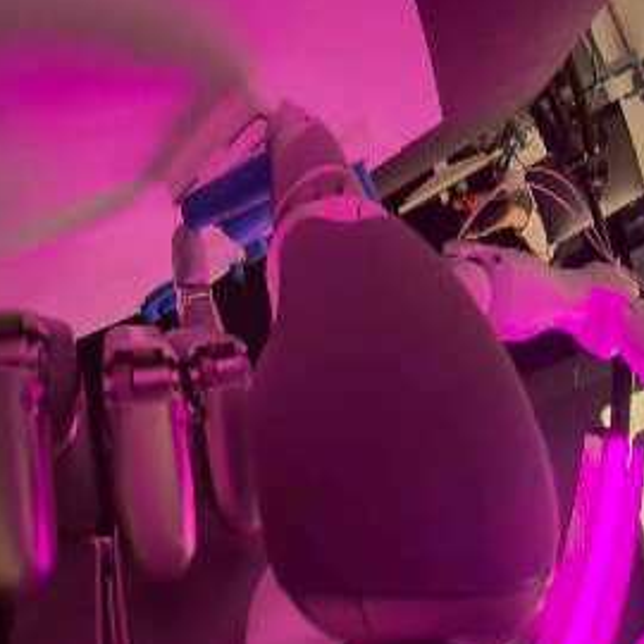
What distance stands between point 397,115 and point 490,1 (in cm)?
10.0

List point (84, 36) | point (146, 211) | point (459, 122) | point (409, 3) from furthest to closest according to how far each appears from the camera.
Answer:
1. point (459, 122)
2. point (146, 211)
3. point (409, 3)
4. point (84, 36)

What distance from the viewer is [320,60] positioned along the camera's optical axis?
11.2 cm

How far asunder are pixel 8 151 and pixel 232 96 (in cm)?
7.7

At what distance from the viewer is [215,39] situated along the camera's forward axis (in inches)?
2.93

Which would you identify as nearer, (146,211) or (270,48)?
(270,48)

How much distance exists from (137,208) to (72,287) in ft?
0.265

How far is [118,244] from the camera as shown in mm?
158

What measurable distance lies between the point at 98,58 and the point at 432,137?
38.8cm

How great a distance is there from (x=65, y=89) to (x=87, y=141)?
0.024 metres

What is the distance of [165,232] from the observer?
0.188 m

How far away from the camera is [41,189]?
78 mm

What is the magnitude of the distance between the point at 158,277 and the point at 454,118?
35.0cm

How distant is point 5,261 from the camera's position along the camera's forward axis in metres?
0.093

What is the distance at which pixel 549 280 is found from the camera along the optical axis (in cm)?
45.8

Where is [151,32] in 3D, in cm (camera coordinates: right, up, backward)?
(-4.1, 5.8, -5.9)

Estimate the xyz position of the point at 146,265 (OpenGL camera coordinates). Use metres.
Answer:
(-0.135, 0.034, -0.222)

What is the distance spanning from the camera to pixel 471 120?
1.270ft

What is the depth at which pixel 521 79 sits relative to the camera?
0.311m

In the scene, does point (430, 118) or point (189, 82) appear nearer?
point (189, 82)

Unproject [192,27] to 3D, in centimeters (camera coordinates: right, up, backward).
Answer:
(-3.3, 6.3, -6.5)

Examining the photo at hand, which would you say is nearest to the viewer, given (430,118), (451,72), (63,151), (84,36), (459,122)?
(84,36)

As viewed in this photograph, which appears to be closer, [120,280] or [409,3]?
[409,3]
